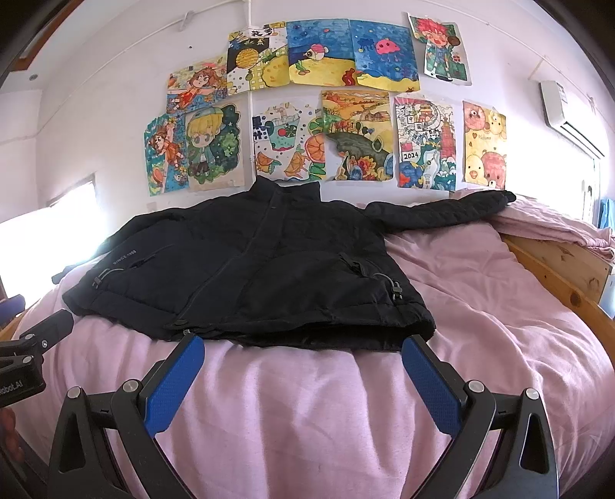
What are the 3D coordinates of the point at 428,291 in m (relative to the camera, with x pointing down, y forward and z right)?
(0.036, 0.302, 0.178)

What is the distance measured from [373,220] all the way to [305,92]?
0.58 metres

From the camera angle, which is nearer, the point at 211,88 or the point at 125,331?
the point at 125,331

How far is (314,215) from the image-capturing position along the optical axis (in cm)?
57.7

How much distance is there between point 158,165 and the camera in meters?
0.83

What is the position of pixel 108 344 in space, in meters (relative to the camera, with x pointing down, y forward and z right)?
(0.078, 0.165, -0.196)

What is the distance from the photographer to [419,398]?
140 millimetres

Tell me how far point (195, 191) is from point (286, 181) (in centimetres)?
38.9

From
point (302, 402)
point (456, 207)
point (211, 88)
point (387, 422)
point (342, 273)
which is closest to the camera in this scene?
point (387, 422)

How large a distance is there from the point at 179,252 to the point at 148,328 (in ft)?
0.55

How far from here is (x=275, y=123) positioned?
74.7 centimetres

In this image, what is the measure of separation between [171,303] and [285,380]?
162 millimetres

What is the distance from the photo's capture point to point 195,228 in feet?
1.69

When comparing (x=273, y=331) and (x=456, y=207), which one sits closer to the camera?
(x=273, y=331)

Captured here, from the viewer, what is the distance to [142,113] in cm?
72.6

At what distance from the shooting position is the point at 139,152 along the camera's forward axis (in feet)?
2.67

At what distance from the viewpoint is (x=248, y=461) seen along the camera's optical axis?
11.0 centimetres

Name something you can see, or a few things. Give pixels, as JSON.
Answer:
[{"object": "air conditioner", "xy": [565, 111]}]
